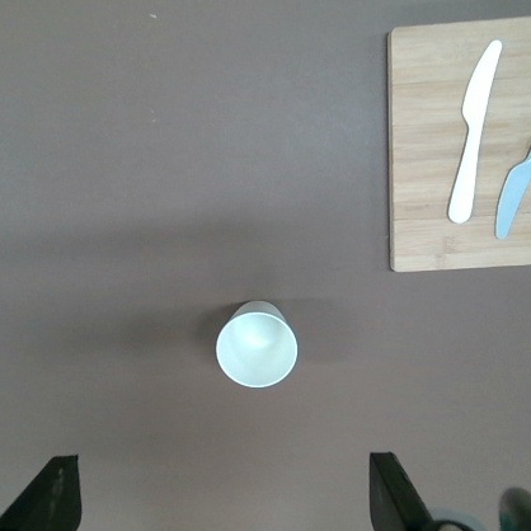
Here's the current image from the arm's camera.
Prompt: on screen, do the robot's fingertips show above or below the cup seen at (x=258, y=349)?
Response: below

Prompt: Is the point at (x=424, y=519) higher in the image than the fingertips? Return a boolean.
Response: false

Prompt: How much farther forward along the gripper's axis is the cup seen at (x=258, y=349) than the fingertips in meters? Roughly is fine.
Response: 0.37

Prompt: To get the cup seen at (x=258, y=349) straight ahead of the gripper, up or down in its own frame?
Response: down

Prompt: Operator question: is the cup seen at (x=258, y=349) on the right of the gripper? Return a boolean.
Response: true

